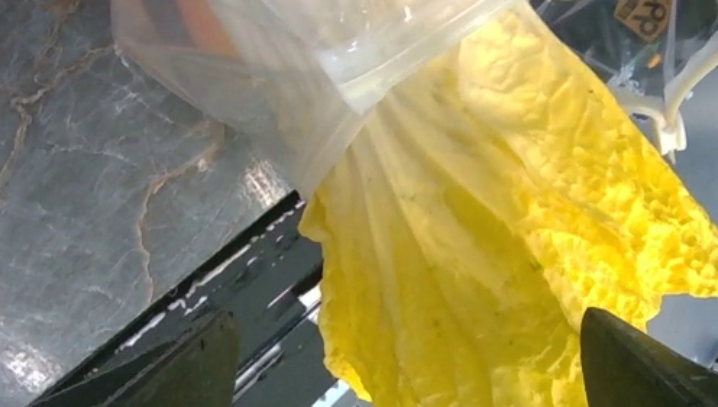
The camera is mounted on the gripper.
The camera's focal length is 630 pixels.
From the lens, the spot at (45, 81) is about 0.28 metres away.
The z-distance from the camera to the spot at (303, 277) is 0.37 metres.
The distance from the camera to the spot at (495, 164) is 0.15 metres.
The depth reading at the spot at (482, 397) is 0.15 metres.
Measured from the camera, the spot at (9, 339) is 0.30 metres away.
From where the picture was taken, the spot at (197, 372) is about 0.12 metres away.
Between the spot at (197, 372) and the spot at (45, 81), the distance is 0.21 metres.
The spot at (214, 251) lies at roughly 0.34 metres from the camera.
